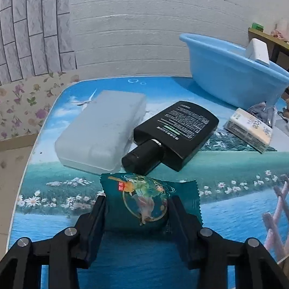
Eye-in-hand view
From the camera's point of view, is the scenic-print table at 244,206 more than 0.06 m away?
Yes
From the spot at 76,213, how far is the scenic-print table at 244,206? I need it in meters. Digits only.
0.148
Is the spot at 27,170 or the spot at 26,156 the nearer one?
spot at 27,170
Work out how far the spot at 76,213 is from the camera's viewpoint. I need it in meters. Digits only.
0.117
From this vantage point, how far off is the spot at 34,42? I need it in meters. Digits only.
0.513
